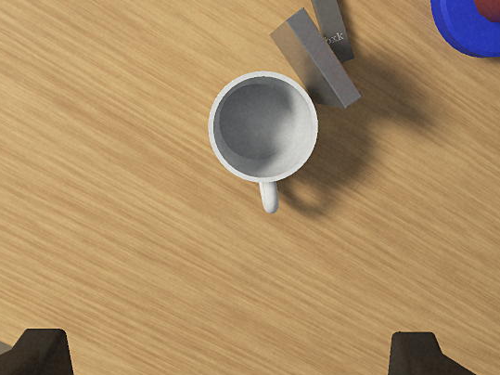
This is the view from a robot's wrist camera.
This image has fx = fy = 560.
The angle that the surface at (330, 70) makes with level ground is 0 degrees.
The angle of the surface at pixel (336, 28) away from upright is 90 degrees.
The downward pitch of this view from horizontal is 79 degrees.
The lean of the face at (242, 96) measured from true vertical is 90 degrees.
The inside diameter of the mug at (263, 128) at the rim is 6.5 centimeters.
